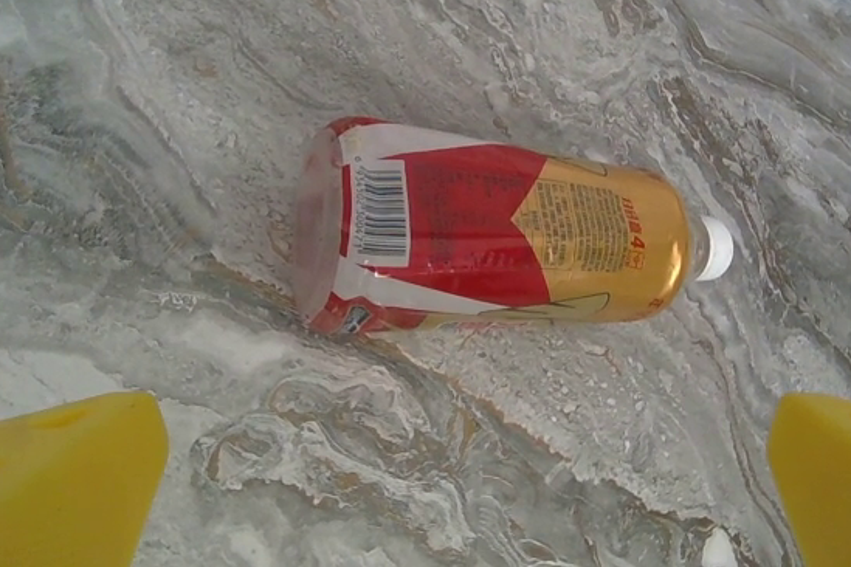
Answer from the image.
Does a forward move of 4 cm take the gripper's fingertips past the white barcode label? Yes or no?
no
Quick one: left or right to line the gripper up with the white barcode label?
left
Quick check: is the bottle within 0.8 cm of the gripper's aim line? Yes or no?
no
